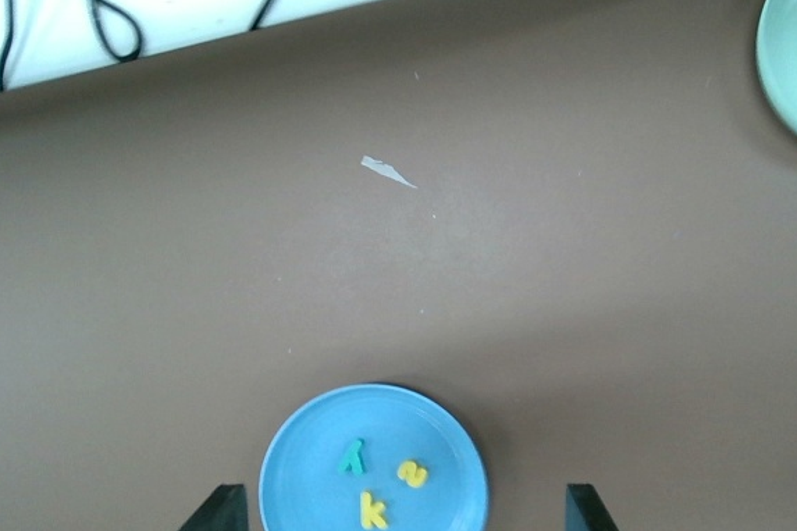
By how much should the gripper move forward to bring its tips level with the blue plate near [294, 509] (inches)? 11.8 inches
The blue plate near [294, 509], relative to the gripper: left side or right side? left
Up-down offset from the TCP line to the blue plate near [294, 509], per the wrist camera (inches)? 6.2 inches down
